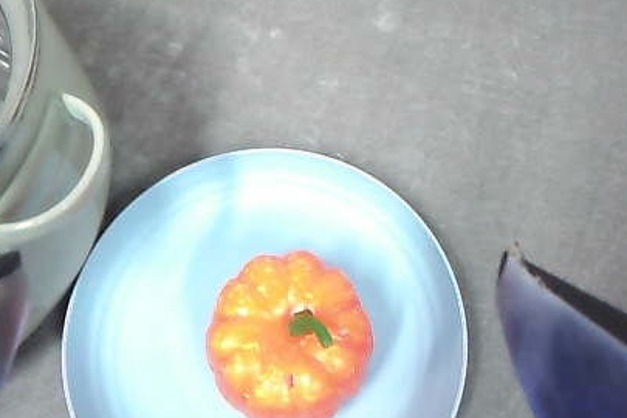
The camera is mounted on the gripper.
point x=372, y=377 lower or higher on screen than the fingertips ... lower
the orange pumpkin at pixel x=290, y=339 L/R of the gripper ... right
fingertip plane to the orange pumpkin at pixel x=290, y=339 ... 5.5 inches
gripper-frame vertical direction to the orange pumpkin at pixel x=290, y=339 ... down
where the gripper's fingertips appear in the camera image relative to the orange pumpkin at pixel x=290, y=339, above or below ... above
